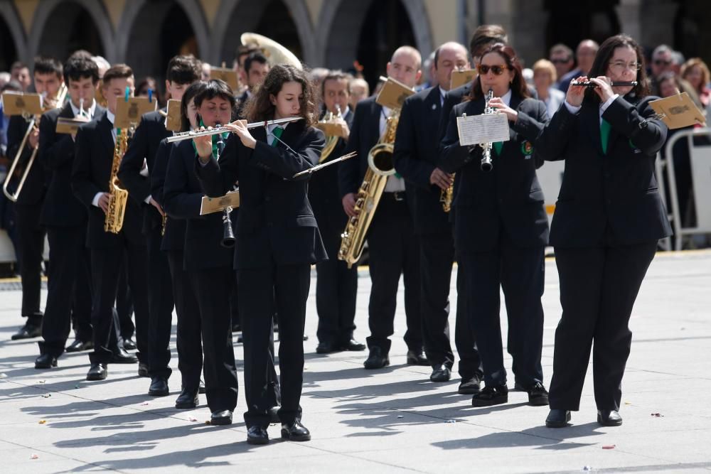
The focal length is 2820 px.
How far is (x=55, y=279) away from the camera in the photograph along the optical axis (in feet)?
64.6

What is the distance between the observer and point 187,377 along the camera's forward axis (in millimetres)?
16109

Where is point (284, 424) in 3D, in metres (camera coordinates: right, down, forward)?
(-0.35, 0.93, 14.02)

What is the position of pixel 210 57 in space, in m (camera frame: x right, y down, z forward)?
(-2.79, -3.47, 54.41)

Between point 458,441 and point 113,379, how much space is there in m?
5.11

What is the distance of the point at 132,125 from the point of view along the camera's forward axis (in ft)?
60.7

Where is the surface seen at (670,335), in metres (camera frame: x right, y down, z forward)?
(2.29, 0.72, 20.44)

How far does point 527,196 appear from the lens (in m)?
15.8

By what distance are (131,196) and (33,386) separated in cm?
137

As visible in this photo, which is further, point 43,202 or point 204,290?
point 43,202

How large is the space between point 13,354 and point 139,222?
2.66m

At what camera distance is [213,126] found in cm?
1493

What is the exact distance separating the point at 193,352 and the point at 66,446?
7.09ft

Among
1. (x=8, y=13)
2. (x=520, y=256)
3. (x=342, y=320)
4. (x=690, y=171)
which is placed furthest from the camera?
(x=8, y=13)

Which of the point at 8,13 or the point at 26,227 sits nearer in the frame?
the point at 26,227

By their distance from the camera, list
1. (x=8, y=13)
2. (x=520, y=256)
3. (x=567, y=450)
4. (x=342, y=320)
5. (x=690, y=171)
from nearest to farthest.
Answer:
(x=567, y=450), (x=520, y=256), (x=342, y=320), (x=690, y=171), (x=8, y=13)

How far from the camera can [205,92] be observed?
1509 centimetres

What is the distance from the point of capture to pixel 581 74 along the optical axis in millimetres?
31000

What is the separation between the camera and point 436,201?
58.9ft

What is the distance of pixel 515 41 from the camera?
42.1m

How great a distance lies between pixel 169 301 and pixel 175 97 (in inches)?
49.7

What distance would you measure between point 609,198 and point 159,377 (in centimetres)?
401

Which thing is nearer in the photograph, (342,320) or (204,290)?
(204,290)
